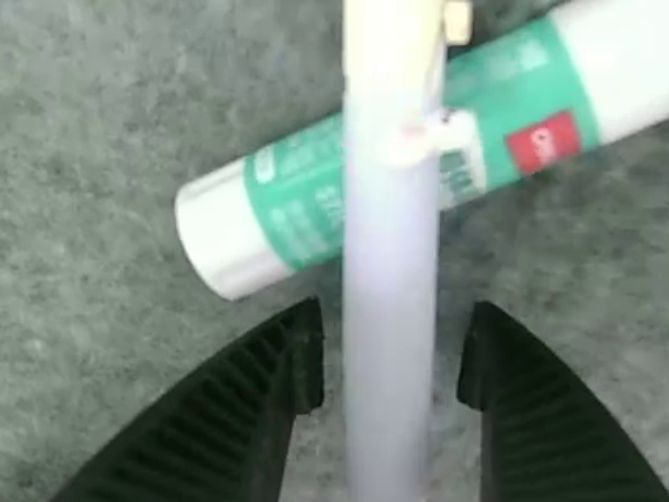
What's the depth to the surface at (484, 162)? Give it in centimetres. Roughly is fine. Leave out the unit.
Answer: 9
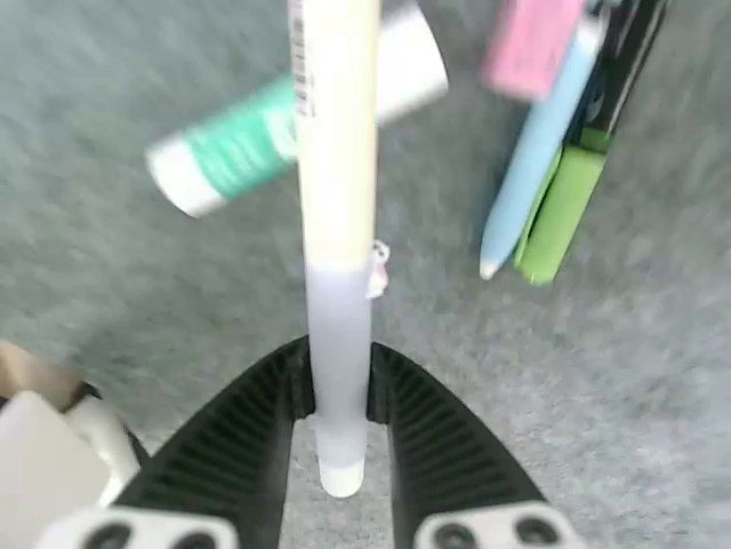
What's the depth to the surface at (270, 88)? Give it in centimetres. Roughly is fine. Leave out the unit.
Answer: 15
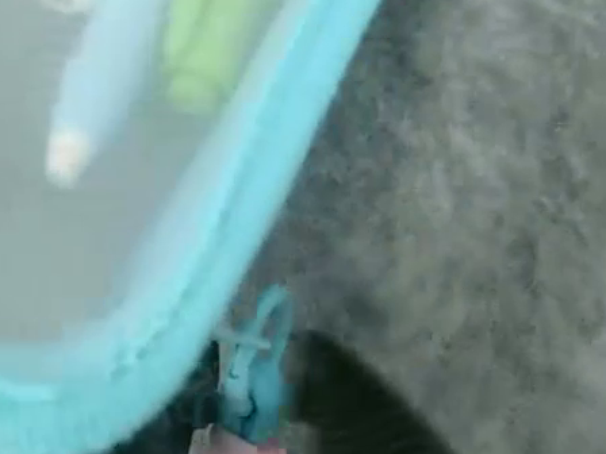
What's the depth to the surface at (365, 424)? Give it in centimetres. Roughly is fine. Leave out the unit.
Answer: 10
